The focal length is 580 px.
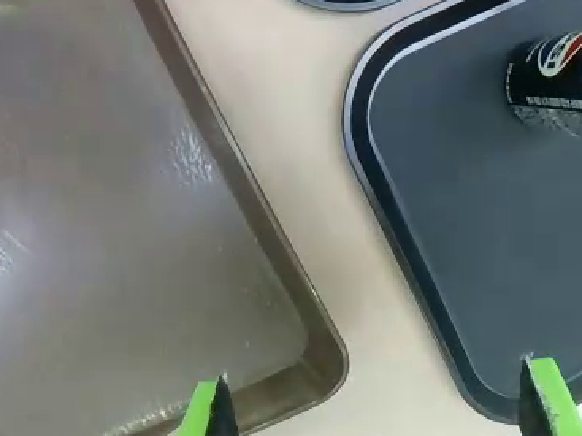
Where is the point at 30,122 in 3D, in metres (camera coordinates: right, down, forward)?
(-0.148, -0.053, 0.301)

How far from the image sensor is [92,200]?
1.023 ft

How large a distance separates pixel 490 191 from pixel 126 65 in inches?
8.39

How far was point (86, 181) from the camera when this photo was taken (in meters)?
0.310

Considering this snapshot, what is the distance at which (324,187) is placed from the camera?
313 mm

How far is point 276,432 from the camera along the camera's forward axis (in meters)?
0.350

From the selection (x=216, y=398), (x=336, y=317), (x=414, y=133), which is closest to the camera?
(x=216, y=398)

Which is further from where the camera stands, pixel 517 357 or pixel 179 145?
pixel 517 357

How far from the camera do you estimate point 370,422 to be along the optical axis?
34.8 cm

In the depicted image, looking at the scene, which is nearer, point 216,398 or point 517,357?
point 216,398

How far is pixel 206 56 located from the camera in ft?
0.974

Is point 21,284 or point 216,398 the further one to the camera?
point 21,284

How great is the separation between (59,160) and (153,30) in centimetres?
8.9

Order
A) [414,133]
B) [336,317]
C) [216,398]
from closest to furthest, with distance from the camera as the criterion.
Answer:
[216,398], [414,133], [336,317]

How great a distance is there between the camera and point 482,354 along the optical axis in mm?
334

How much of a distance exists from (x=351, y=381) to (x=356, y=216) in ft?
0.340

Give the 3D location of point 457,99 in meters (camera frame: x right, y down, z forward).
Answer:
(0.090, -0.065, 0.299)

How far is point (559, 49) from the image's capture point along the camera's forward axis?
0.228 m

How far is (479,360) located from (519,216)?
9.3 cm

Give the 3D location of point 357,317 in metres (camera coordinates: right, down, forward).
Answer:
(0.039, 0.058, 0.331)

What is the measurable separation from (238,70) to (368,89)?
0.229ft

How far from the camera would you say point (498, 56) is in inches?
11.53

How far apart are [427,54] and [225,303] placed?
0.178m
